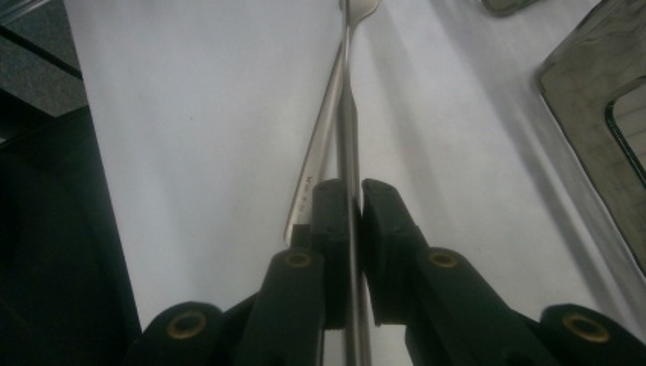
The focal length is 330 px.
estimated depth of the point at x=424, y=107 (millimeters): 175
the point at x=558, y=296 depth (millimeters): 155
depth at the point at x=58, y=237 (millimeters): 220
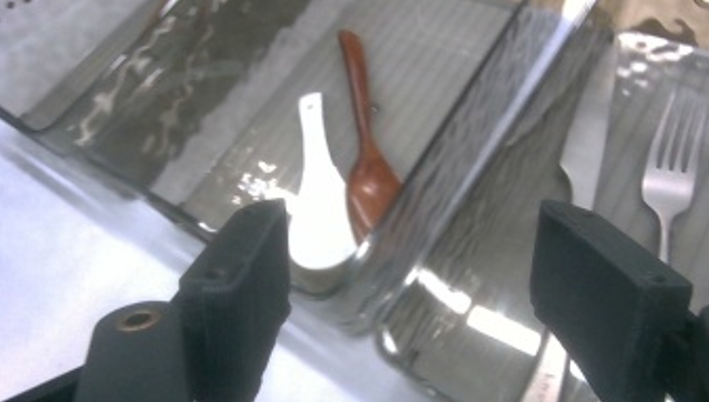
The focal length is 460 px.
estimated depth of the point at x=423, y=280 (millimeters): 176
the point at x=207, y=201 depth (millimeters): 292
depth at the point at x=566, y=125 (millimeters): 262
